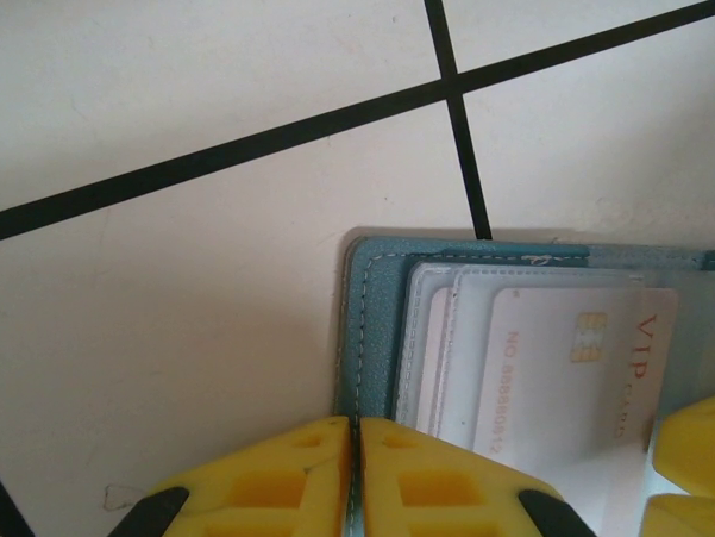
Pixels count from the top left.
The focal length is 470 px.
Compared with the surface at (620, 323), is the surface at (284, 24) closer to the camera?

Yep.

Need depth of the surface at (290, 256) from the camera.

8.6 centimetres.

How much distance separates the camera from the surface at (223, 474)?

6.7 centimetres.

How far into the scene is the surface at (86, 459), counting from the camera?

7.8 centimetres.

Estimate the distance between the camera and the surface at (638, 447).

11.9 centimetres.

From where this photo was taken, how far away is the surface at (569, 326)?

10.4 centimetres.

How far from the surface at (290, 256) is the surface at (223, 474)?

3.8 centimetres.

